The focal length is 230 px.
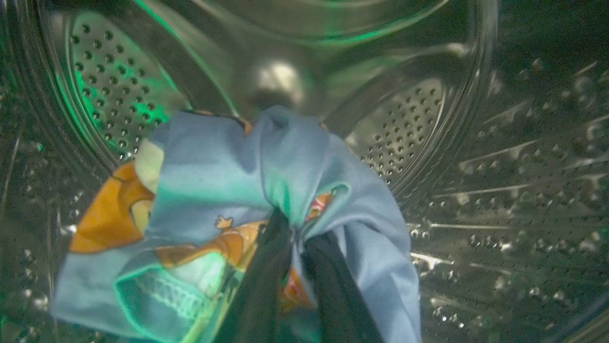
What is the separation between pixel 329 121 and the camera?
0.965 feet

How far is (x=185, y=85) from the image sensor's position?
9.81 inches

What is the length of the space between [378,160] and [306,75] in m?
0.150

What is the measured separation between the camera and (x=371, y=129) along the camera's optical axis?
0.303m

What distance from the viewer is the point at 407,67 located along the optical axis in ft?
0.876

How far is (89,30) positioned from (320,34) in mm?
231

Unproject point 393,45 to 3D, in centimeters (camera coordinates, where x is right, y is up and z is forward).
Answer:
(9.5, 15.1, 25.0)

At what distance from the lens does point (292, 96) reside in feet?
0.897

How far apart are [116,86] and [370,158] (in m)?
0.316

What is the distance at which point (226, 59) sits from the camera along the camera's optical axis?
0.788 feet

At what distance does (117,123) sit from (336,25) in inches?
10.56

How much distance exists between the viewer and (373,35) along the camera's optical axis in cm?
24.1

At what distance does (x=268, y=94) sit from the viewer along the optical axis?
270 millimetres

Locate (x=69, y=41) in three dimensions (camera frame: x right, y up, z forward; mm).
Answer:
(-237, 142, 213)
